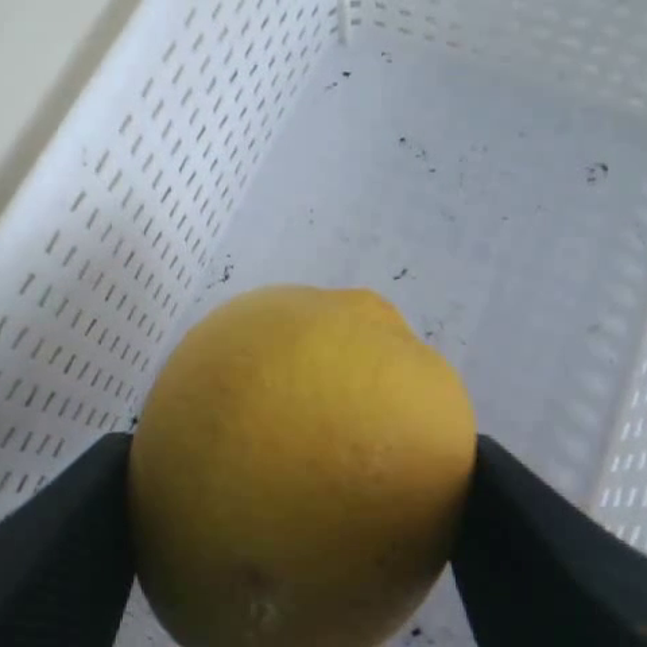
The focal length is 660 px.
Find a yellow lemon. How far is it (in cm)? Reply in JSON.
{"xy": [302, 454], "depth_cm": 8.9}
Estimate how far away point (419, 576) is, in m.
0.097
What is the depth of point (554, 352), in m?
0.195
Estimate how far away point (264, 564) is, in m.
0.089
